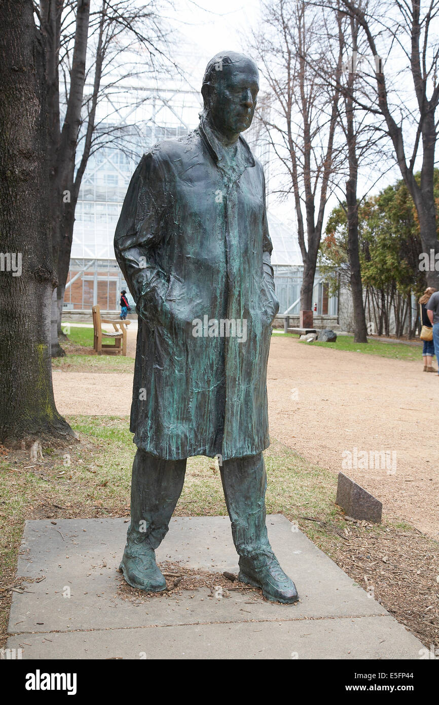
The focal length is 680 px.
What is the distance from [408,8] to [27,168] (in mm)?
13773

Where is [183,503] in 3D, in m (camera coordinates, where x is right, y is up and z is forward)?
(-0.25, -1.06, 4.79)

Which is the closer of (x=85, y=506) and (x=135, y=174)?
(x=135, y=174)

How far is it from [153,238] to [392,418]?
627 cm

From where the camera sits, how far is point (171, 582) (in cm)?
323

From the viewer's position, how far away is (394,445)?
704cm

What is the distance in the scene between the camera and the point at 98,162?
1521 inches

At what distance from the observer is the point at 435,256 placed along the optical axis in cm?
1642

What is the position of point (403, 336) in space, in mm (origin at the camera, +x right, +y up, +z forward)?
(7208, 626, 26844)

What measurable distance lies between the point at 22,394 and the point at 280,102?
21.4m

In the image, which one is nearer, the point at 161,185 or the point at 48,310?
the point at 161,185

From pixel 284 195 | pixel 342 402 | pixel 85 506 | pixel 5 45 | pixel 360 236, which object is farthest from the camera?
pixel 360 236

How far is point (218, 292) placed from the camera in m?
2.94

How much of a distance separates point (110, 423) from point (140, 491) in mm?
4363

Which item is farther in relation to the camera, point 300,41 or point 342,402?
point 300,41

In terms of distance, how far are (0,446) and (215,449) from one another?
3196mm

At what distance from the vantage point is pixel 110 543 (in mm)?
3771

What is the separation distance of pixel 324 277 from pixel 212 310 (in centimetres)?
2996

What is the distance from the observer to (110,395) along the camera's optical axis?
9547 mm

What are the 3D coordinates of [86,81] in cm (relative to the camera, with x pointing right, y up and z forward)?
(-427, 871, 2203)

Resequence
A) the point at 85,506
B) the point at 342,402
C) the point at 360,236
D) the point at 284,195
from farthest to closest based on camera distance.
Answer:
the point at 360,236 > the point at 284,195 > the point at 342,402 > the point at 85,506

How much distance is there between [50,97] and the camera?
11516mm

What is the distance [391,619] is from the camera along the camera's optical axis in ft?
9.59
